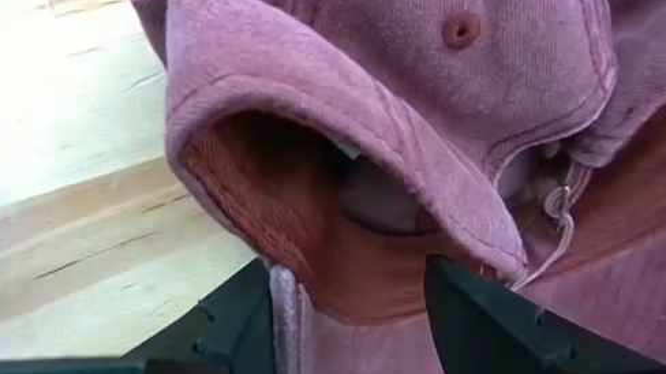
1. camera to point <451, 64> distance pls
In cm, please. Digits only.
11.2
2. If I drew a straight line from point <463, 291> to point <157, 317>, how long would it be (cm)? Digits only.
11.1
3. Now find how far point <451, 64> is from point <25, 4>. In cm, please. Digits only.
11.4
